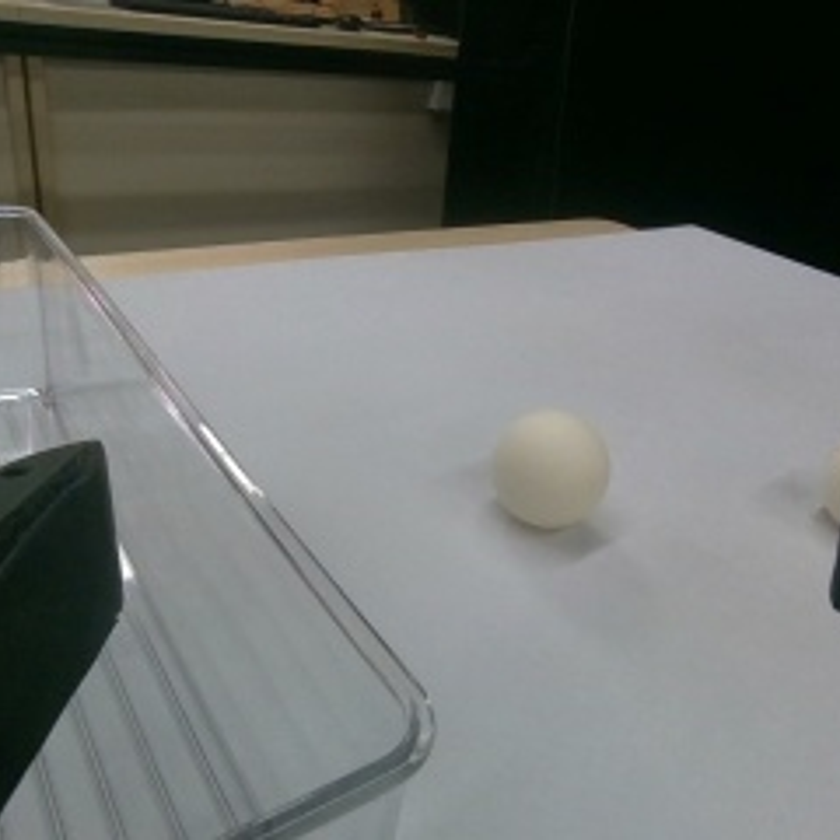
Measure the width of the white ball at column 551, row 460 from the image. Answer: About 3.6 cm
